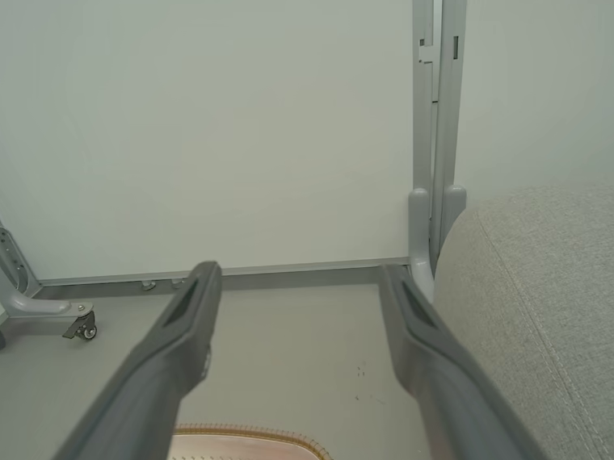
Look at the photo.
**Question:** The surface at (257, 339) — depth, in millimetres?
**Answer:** It's roughly 807 millimetres from the lens.

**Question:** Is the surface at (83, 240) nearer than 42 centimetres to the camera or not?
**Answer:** No

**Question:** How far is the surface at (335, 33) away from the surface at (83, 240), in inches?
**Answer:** roughly 28.3 inches

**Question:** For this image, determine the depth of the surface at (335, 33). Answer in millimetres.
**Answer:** Estimated at 676 millimetres.

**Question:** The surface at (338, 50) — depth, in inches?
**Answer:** That's 27.1 inches.

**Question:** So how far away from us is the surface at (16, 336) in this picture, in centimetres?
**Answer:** That's 91.8 centimetres.

